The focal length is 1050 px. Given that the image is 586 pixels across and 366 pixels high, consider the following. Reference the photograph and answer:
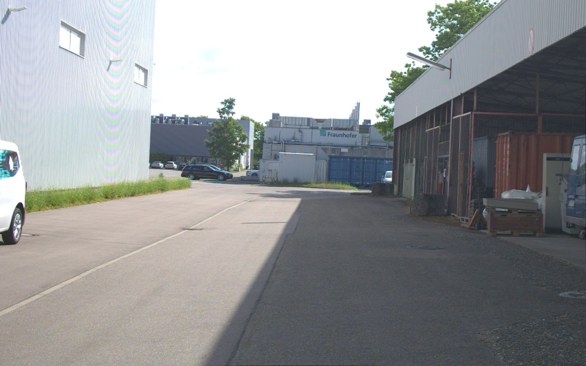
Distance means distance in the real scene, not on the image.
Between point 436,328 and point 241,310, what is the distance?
2236 mm

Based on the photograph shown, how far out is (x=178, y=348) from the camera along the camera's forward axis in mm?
8820

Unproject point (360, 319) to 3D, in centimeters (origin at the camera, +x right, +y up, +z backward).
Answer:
(71, -142, -1067)

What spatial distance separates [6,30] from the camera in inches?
1262

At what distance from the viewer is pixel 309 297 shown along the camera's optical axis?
12314 millimetres

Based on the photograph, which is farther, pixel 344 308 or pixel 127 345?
pixel 344 308

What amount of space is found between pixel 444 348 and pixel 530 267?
797cm

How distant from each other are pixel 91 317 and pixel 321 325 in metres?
2.39

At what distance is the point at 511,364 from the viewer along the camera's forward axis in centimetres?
835

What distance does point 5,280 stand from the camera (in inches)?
526

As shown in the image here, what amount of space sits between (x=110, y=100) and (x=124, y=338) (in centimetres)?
3898

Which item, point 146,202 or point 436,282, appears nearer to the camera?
point 436,282

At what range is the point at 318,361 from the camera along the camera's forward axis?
828cm

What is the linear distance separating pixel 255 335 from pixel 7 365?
2468mm

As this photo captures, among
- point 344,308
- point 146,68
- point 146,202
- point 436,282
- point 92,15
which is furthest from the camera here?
point 146,68

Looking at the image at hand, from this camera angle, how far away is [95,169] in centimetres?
4517

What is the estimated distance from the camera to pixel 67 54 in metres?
39.5

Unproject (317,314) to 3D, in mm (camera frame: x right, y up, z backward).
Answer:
(281, -1404, -10901)

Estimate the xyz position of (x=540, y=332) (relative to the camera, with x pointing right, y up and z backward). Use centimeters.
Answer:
(239, -146, -1001)

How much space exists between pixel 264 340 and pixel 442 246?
11.5m

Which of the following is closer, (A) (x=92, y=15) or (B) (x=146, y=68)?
(A) (x=92, y=15)

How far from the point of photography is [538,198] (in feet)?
88.3

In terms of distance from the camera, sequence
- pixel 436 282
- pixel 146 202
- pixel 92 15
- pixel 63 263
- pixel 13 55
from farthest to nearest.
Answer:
1. pixel 92 15
2. pixel 146 202
3. pixel 13 55
4. pixel 63 263
5. pixel 436 282
